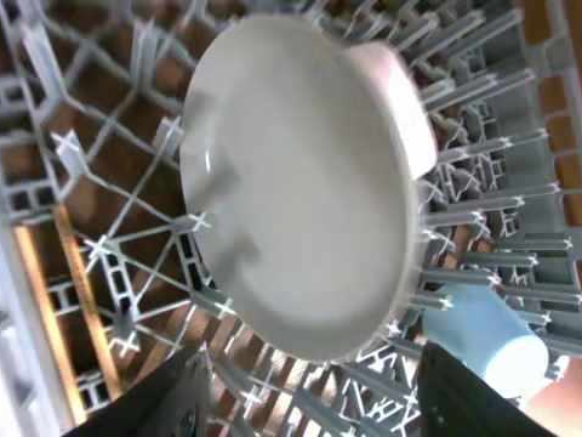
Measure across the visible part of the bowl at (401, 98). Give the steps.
Physical span ≈ 9.5 cm
Edges: (369, 42), (431, 167)
Span in the image = √((431 − 369)² + (167 − 42)²) = 140 px
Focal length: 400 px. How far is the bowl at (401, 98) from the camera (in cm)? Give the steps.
Depth = focal length × physical span / span in the image = 400 × 9.5 / 140 = 27.1 cm
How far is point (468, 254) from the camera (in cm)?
41.0
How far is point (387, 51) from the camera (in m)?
0.262
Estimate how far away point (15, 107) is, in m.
0.247
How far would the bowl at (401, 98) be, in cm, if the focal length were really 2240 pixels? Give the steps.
Depth = focal length × physical span / span in the image = 2240 × 9.5 / 140 = 152.0 cm
